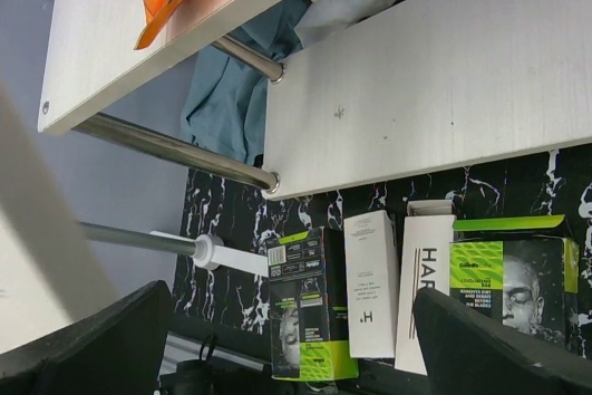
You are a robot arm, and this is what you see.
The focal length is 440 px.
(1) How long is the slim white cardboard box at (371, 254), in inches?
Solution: Roughly 6 inches at its longest.
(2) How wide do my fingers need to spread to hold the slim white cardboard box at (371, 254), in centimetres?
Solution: Close to 6 centimetres.
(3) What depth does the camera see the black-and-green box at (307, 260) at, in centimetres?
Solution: 54 centimetres or so.
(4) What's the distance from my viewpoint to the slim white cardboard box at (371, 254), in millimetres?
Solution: It's roughly 500 millimetres from the lens.
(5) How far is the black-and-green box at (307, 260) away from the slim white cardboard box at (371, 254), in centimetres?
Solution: Estimated: 8 centimetres.
